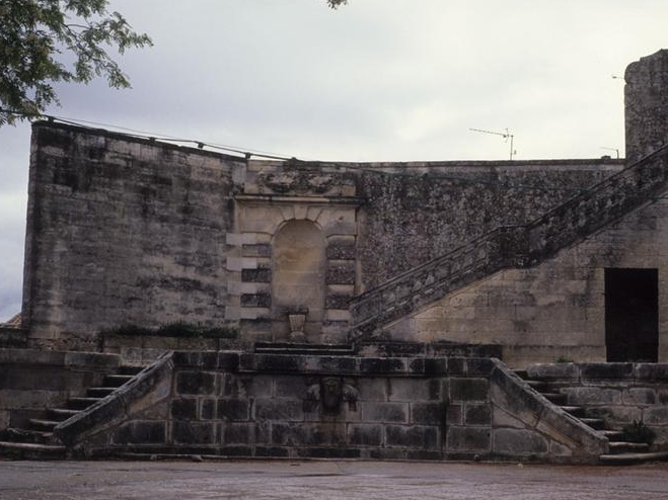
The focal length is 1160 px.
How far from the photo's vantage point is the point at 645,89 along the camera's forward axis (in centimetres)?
2508

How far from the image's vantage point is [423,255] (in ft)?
76.7

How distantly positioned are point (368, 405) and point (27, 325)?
29.5 feet

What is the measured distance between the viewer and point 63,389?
1349 cm

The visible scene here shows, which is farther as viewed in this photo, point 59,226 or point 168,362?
point 59,226

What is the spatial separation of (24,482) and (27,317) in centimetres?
1210

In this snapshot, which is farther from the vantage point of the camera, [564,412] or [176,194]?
[176,194]

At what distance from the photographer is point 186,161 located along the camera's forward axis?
2269 cm

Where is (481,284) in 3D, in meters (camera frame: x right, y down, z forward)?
(2.66, 0.63, 20.87)

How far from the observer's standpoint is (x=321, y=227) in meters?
23.6

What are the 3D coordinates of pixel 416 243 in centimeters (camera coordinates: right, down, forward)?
(165, -13, 2337)

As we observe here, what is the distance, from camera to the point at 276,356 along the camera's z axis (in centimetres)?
1311

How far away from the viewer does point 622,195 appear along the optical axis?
833 inches

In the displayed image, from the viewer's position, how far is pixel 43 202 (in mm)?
20585

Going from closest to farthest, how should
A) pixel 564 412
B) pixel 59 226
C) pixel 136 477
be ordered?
pixel 136 477 → pixel 564 412 → pixel 59 226

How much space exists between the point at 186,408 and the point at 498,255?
936cm

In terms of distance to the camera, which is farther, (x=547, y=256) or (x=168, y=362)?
(x=547, y=256)

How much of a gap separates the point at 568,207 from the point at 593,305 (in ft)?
5.96

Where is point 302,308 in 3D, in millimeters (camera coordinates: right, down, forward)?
(-634, 1177, 23403)

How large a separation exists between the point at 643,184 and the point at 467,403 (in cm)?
956

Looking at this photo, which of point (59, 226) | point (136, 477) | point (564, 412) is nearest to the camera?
point (136, 477)

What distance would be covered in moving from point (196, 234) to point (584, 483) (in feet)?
47.2

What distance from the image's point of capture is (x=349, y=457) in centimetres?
1309
